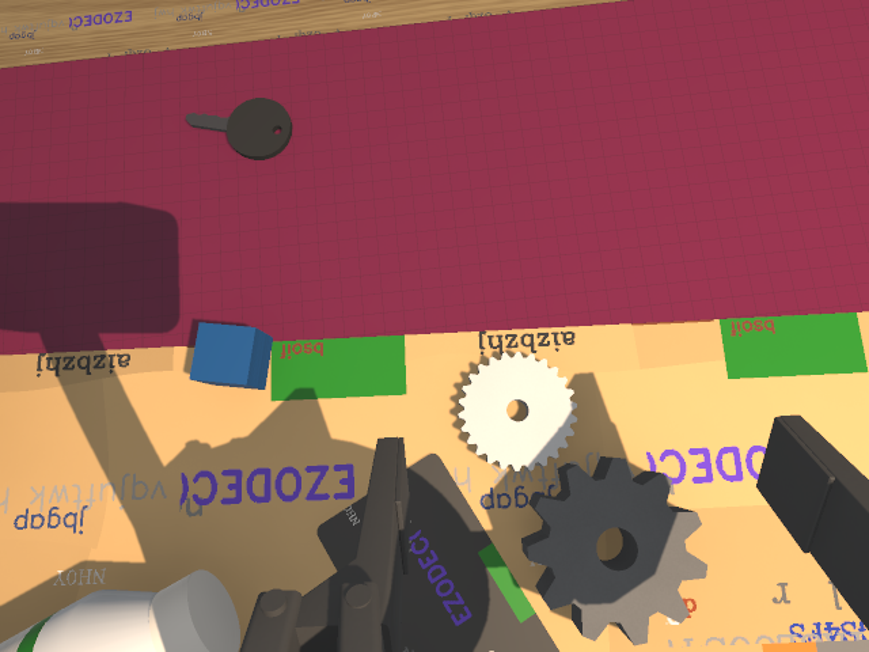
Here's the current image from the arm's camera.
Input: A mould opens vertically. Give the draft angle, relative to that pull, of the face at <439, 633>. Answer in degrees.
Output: Approx. 90 degrees.
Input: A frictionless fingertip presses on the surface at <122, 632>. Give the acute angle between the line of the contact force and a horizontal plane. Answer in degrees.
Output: Approx. 47 degrees.
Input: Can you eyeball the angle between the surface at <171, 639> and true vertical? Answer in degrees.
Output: Approx. 88 degrees.
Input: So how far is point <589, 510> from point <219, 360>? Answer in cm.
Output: Approx. 14.1 centimetres.
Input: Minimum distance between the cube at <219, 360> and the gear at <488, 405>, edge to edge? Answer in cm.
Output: Approx. 7.6 centimetres.
